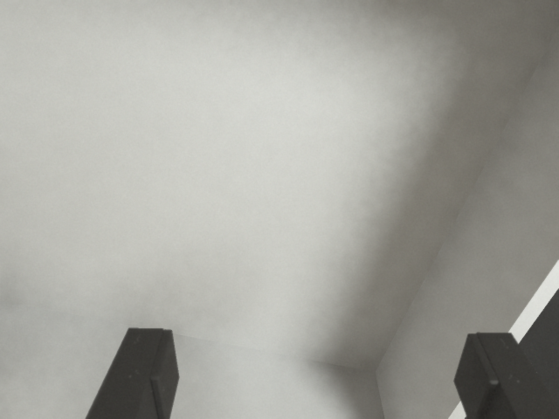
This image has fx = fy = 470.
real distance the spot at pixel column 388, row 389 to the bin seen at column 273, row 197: 12.4 cm
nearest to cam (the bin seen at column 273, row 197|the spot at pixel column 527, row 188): the spot at pixel column 527, row 188
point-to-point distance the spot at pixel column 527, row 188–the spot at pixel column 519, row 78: 4.7 cm
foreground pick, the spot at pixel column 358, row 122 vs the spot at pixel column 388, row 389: the spot at pixel column 358, row 122
